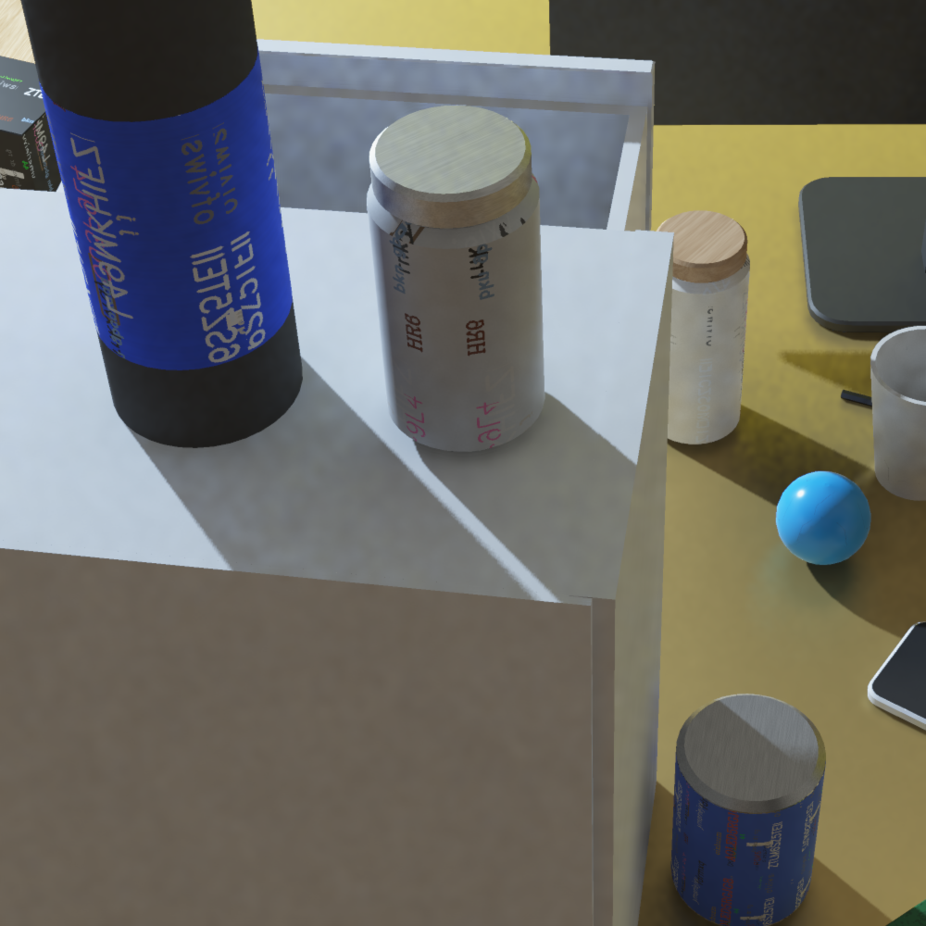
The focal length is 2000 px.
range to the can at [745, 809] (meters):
0.971
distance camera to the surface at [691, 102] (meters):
1.352
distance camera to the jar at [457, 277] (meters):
0.694
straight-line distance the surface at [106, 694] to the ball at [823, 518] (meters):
0.538
